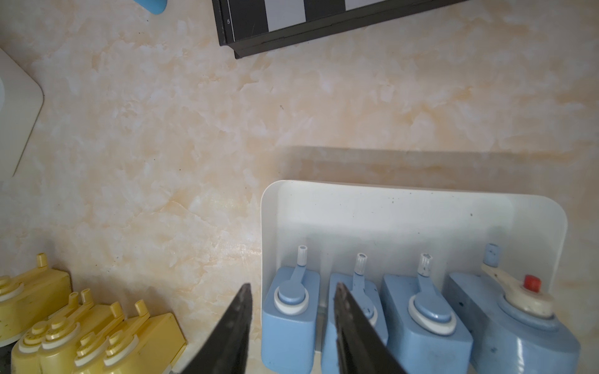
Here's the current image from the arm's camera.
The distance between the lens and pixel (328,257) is 0.26 meters.
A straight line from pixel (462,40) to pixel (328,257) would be 0.25 meters long.
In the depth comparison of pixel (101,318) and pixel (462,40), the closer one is pixel (462,40).
